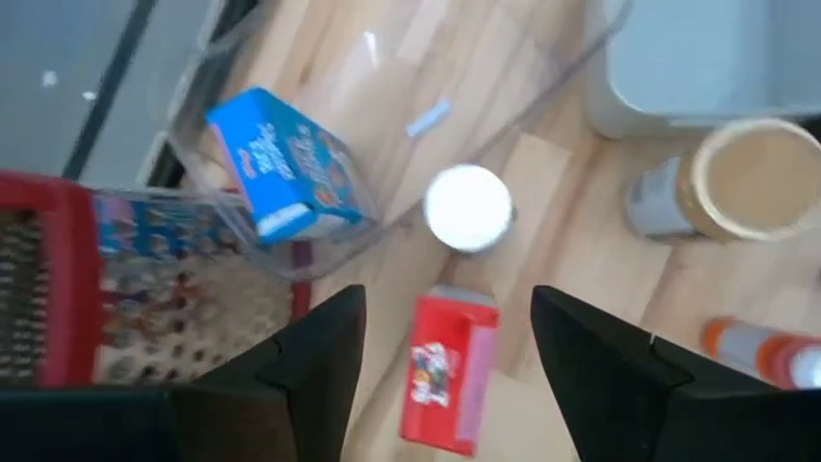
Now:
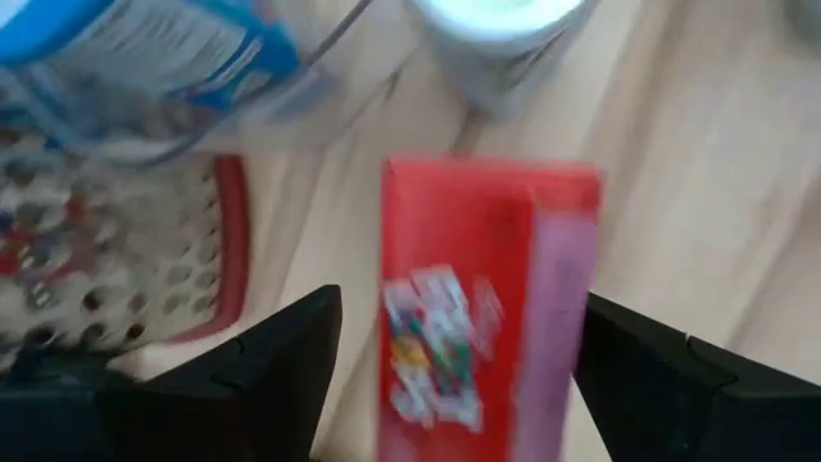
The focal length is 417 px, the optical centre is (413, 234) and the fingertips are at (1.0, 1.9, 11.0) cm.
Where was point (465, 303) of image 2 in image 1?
[444, 358]
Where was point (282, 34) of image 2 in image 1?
[357, 213]
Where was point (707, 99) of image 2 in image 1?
[588, 257]
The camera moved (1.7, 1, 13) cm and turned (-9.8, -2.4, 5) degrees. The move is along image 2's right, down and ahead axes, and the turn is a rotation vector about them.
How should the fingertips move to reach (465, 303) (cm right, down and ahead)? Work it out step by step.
Same point in image 1: (444, 358)
Lens distortion: small
With the camera's turn undone = (444, 358) rotated by (9.8, 2.4, -5) degrees = (468, 280)
Shift in y = 280 − 303 = -23 px
Pixels from centre = 280 − 234 = 46 px
Depth = (focal length × move down − pixels from centre × move ahead) / shift = (417 × 1 − 46 × 13) / (-23) = (417 − 598) / (-23) = -181 / (-23) = 7.9 cm
Right of the camera = (x − centre x) × depth / focal length = (465 − 413) × 7.9 / 417 = 1.0 cm
Down from the camera = (y − centre y) × depth / focal length = (303 − 234) × 7.9 / 417 = 1.3 cm
From the fingertips = (right, down, depth) − fingertips = (1.0, 1.3, 7.9) − (1.0, 1.9, 11.0) = (0.0, -0.6, -3.1) cm
Between the fingers? maybe
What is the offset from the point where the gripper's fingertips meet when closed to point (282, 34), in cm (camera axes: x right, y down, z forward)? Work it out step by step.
Same point in image 1: (357, 213)
Lens distortion: small
With the camera's turn undone = (357, 213) rotated by (9.8, 2.4, -5) degrees = (369, 145)
Shift in y = 145 − 34 = 111 px
Pixels from centre = 145 − 234 = -89 px
Depth = (focal length × move down − pixels from centre × move ahead) / shift = (417 × 1 − (-89) × 13) / 111 = (417 − (-1157)) / 111 = 1574 / 111 = 14.2 cm
Right of the camera = (x − centre x) × depth / focal length = (282 − 413) × 14.2 / 417 = -4.5 cm
Down from the camera = (y − centre y) × depth / focal length = (34 − 234) × 14.2 / 417 = -6.8 cm
From the fingertips = (right, down, depth) − fingertips = (-4.5, -6.8, 14.2) − (1.0, 1.9, 11.0) = (-5.5, -8.7, 3.2) cm
Between the fingers? no
